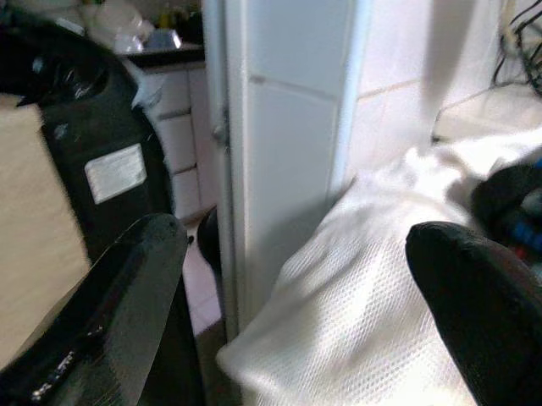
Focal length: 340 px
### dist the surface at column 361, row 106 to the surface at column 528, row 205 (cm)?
It's about 15.1 cm.

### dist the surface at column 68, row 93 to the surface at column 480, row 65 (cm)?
It's about 47.7 cm.

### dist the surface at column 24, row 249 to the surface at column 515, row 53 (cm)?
It's about 63.7 cm.

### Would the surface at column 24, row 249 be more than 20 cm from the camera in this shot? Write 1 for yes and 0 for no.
1

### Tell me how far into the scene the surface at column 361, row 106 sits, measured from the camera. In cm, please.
I'd estimate 28.1 cm.

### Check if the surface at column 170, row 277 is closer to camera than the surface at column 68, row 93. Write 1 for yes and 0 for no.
1

